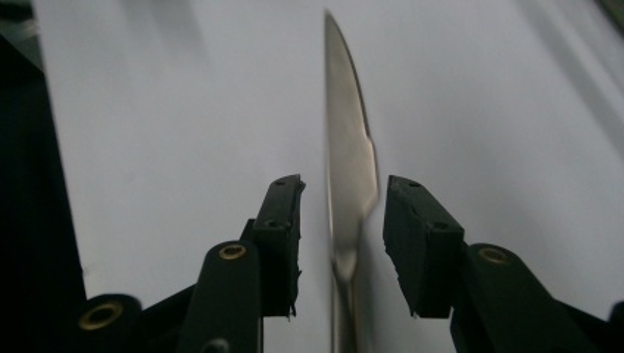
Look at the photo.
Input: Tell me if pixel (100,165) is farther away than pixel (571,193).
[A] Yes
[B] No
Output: [A]
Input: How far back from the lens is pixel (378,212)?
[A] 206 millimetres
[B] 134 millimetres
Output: [B]
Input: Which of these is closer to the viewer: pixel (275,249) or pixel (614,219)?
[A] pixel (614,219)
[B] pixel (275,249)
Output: [B]
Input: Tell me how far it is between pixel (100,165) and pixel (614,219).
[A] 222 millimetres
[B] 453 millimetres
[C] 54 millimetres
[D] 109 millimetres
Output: [A]
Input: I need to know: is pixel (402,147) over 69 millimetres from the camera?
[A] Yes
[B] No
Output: [A]
